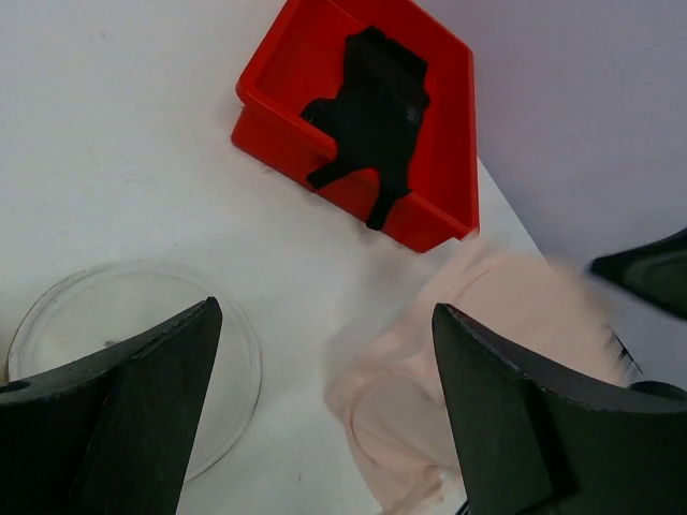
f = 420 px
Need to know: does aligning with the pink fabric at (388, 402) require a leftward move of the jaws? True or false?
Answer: False
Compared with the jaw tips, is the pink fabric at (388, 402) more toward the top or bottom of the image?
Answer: Bottom
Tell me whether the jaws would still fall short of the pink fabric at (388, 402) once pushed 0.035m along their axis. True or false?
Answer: True
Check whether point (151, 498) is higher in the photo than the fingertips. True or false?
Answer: False
